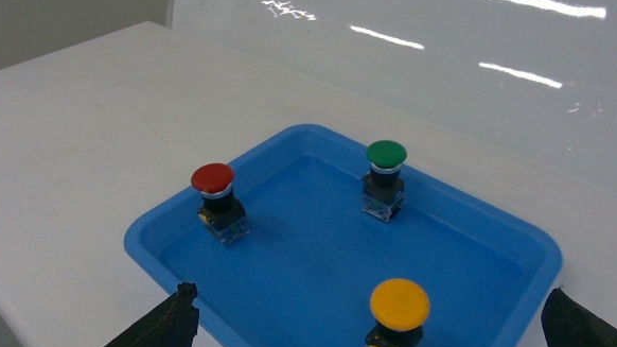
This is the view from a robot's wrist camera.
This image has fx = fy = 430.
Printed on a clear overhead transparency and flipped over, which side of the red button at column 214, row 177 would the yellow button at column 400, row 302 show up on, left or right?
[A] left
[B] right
[A] left
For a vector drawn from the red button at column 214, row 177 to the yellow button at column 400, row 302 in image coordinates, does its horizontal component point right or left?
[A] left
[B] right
[B] right
